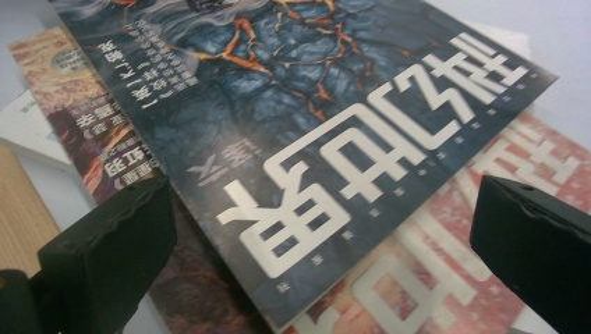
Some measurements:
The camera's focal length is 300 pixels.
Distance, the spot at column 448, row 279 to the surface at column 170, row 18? Around 7.5 inches, point to point.
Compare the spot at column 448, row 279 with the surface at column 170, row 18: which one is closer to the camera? Closer: the spot at column 448, row 279
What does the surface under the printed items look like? It is a pale, whitish surface.
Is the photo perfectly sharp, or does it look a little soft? It looks a little soft, with the small print hard to read.
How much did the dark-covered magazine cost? Can't tell from the photo.
